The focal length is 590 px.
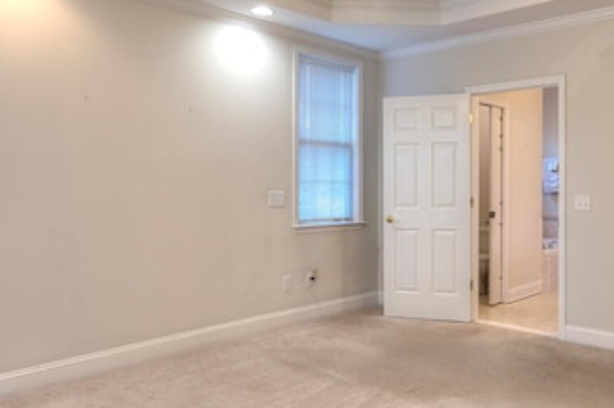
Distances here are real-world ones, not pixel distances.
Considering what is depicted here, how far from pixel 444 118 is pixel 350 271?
5.56 feet

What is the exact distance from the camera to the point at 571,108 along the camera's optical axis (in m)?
4.36

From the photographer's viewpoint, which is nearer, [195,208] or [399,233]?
[195,208]

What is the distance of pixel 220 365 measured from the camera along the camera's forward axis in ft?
13.3

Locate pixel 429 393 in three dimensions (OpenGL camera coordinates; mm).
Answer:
(721, -1103, -3373)

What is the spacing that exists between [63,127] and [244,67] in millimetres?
1494

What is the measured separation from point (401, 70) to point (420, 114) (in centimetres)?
63

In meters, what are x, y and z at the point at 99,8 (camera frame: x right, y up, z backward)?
(-1.32, 1.26, -3.96)

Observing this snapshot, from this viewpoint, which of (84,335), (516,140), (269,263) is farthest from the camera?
(516,140)

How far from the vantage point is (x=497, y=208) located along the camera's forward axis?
5.87 metres

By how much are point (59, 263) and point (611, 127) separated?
3.89 metres

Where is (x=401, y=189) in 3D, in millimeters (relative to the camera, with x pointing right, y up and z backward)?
(885, 132, -5370)

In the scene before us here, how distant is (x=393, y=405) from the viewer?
3222 mm

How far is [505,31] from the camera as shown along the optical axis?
4.73 m

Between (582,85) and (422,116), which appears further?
(422,116)

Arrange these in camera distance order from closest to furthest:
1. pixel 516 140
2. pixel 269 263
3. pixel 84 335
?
pixel 84 335 < pixel 269 263 < pixel 516 140

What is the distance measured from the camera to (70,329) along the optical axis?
3.88 m

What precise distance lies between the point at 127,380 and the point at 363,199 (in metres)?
2.78

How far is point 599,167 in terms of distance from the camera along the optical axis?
4.21 meters

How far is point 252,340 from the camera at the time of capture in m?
4.62

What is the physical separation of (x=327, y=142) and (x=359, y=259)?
1180 mm

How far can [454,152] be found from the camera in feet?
16.8

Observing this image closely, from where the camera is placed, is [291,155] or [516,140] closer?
[291,155]
